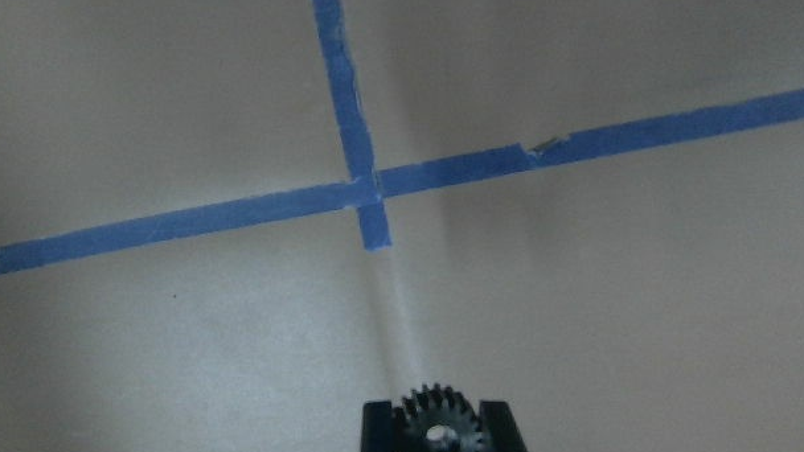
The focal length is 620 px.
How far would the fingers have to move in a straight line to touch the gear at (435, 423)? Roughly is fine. Looks like 0.02 meters.
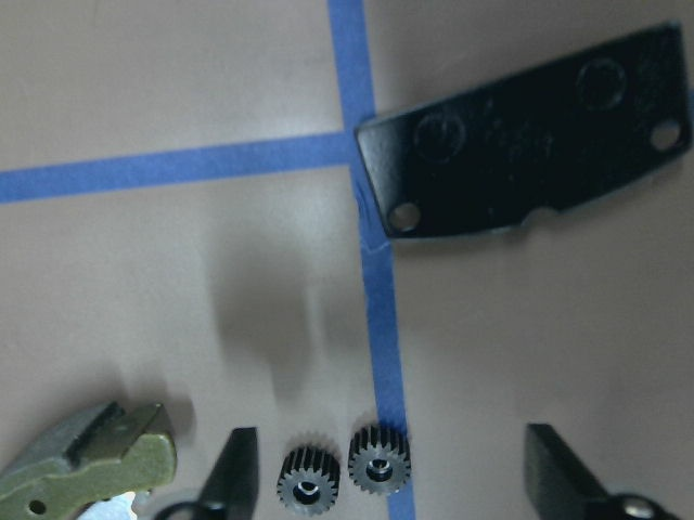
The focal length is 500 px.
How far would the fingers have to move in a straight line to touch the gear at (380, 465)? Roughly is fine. Looks like 0.02 meters.
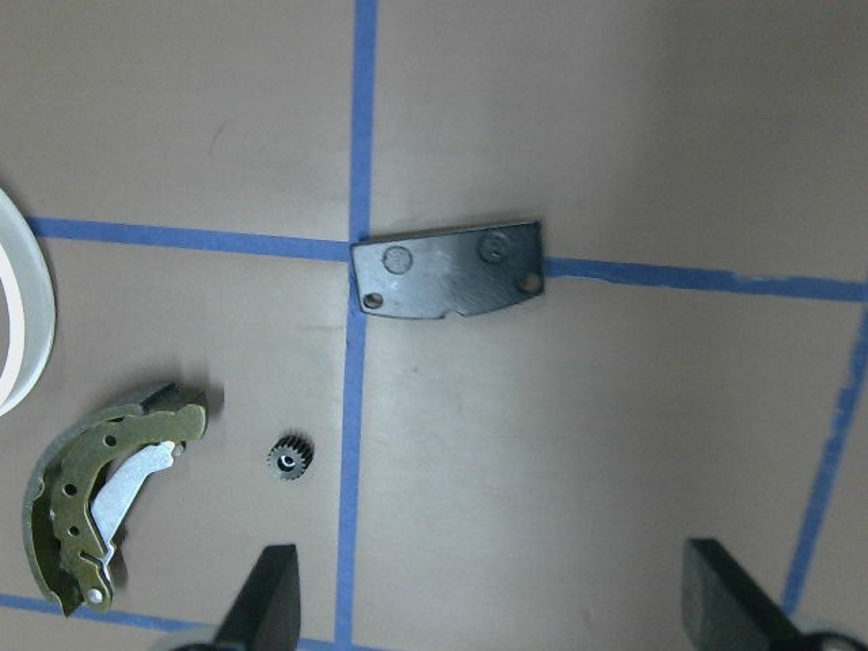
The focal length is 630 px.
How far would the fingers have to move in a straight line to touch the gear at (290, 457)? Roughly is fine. Looks like 0.19 meters.
